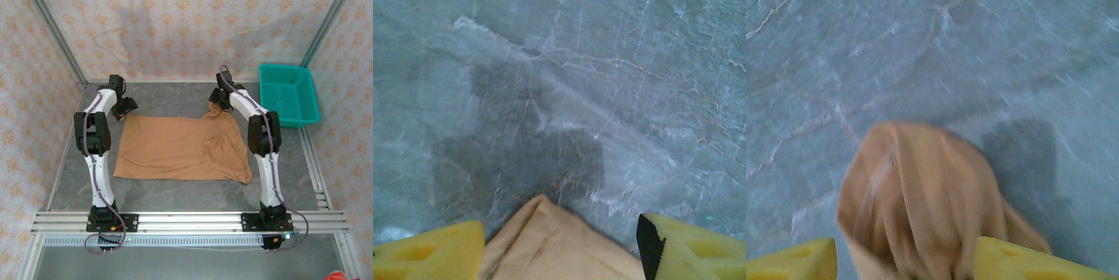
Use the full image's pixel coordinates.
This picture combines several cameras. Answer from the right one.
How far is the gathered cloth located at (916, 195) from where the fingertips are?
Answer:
3.3 cm
